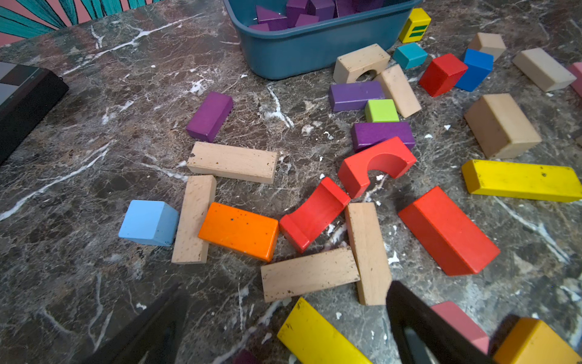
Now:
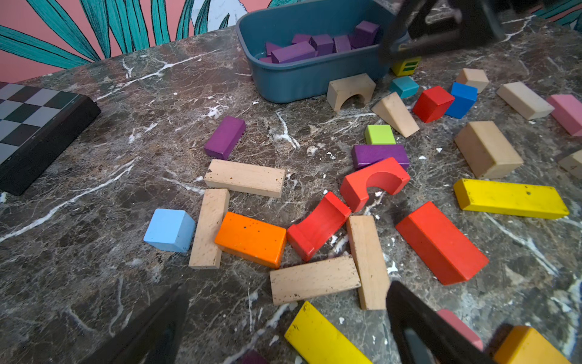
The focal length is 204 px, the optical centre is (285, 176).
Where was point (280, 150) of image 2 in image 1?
[272, 130]
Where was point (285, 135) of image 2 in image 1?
[277, 112]
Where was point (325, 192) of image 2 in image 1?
[321, 177]
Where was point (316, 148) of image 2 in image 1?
[312, 127]
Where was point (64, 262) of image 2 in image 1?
[35, 259]
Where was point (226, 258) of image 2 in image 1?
[213, 251]
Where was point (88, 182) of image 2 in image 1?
[58, 170]
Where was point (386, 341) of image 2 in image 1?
[385, 336]
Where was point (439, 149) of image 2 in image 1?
[447, 126]
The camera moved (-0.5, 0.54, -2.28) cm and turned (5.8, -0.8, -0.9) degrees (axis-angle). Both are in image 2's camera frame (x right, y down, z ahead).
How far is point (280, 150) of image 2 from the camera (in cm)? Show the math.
In image 1: (272, 130)
Lens distortion: small
With the camera's turn undone = (272, 130) rotated by (-5.8, 0.8, 0.9) degrees = (276, 151)
Parallax in x = 276 - 280 = -4 px, too small to triangulate
Depth by eye ~ 26.7 cm
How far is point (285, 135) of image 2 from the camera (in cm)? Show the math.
In image 1: (277, 112)
Lens distortion: small
With the camera's turn undone = (277, 112) rotated by (-5.8, 0.8, 0.9) degrees = (281, 134)
Parallax in x = 281 - 285 = -4 px, too small to triangulate
Depth by eye ~ 28.2 cm
